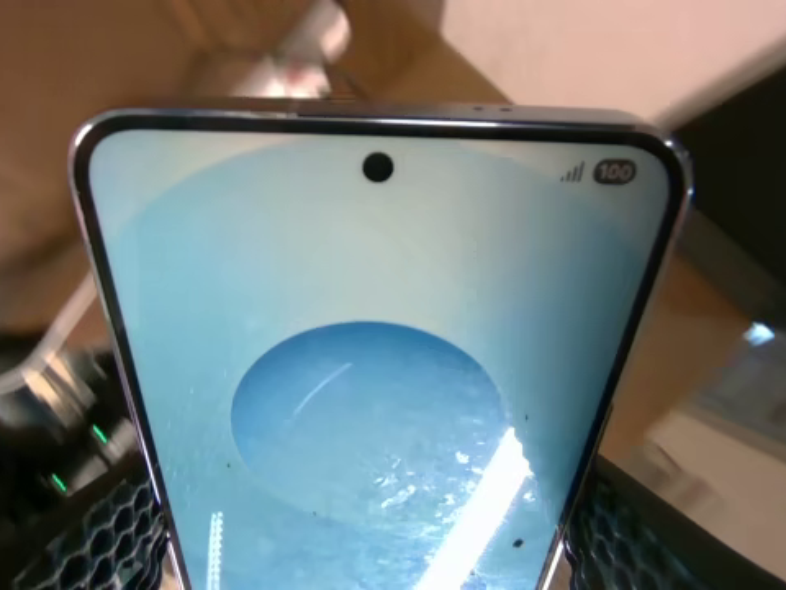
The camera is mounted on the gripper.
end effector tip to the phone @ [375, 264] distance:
47 millimeters
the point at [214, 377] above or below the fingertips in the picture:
above
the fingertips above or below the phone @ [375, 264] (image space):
below
